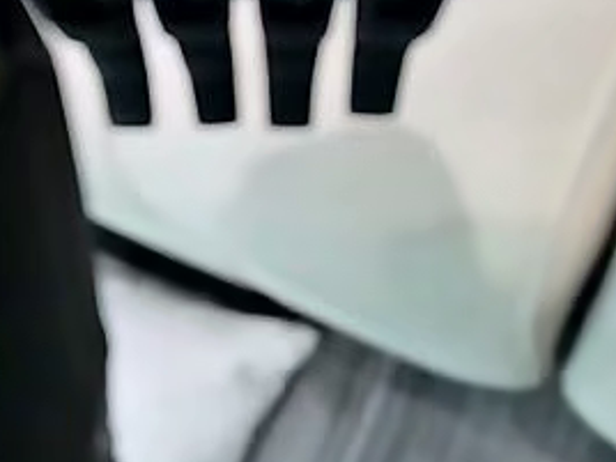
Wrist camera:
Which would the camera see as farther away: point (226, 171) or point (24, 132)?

Point (226, 171).

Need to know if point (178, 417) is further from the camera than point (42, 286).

Yes.

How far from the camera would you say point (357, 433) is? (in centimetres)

Roughly 58.2 cm.

